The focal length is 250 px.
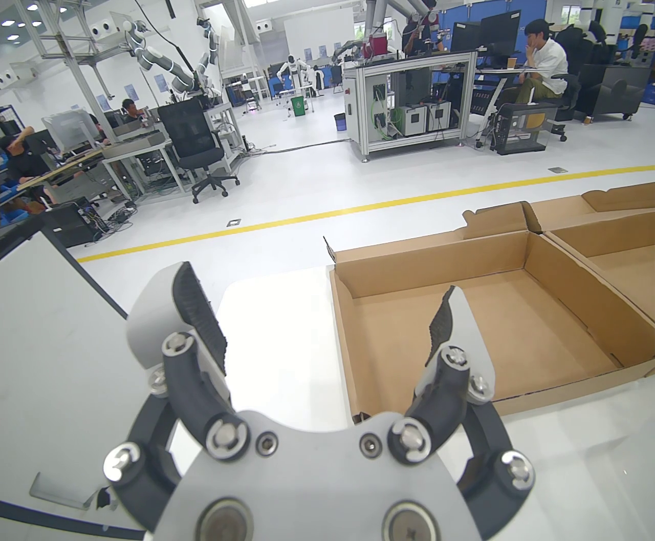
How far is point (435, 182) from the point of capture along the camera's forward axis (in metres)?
2.26

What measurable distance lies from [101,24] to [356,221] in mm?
4423

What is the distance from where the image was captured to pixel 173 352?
0.08 meters

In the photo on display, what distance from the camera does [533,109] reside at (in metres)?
2.28

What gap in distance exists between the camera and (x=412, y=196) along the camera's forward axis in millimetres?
2145

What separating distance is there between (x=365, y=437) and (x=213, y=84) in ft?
15.83

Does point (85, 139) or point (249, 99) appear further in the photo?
point (249, 99)

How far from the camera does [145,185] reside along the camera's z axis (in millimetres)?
3630

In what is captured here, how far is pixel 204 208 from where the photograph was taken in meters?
2.73

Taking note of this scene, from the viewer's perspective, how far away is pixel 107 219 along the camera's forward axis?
3020 mm

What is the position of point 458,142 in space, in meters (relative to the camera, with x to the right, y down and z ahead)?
(1.741, -1.627, 2.956)

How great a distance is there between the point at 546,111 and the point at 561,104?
413 millimetres

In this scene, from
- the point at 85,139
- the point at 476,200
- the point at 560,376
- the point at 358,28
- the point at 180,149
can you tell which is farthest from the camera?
the point at 358,28

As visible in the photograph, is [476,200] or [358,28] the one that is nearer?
[476,200]

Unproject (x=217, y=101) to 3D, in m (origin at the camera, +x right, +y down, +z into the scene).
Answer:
(-1.522, -2.582, 3.560)

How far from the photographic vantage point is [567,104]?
257.0 centimetres

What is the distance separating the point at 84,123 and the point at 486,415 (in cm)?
485.9

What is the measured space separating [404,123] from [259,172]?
1869 mm

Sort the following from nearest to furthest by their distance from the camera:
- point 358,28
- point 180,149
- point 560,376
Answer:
point 560,376 → point 180,149 → point 358,28

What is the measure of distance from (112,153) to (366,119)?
3201 millimetres

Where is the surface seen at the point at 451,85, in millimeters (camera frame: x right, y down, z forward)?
(1546, -2199, 2722)

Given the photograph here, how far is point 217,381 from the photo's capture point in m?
0.09

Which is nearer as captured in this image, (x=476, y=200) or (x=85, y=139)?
(x=476, y=200)
